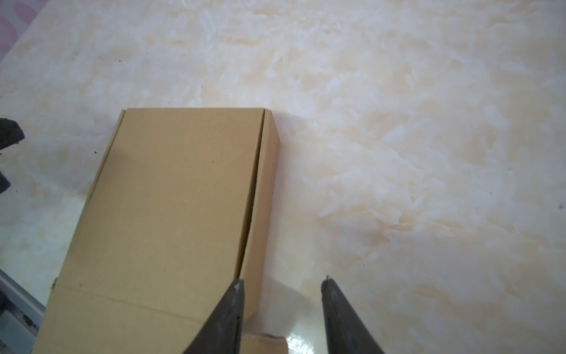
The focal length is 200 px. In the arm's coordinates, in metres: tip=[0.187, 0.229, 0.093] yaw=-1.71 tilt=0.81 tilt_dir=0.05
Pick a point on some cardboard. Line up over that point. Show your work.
Cardboard: pixel (174, 225)
Where the gripper would land: (300, 272)
Offset right in the picture ≈ -0.089 m
Offset up in the picture ≈ 0.032 m
Picture right, in the arm's axes = (cos(yaw), sin(yaw)) = (cos(-1.71), sin(-1.71)) = (-0.139, -0.990)
Picture up, in the arm's axes = (-sin(yaw), cos(yaw)) = (0.990, -0.139)
Move = offset right · picture right + offset up · picture up = -0.089 · (-0.139, -0.990) + 0.032 · (0.990, -0.139) = (0.044, 0.084) m
Target = tip + move = (0.187, 0.229) + (0.044, 0.084) = (0.231, 0.313) m
Distance to move = √(0.044² + 0.084²) = 0.095 m
Lined up before moving (within 0.02 m)? 0.095 ≥ 0.02, so no
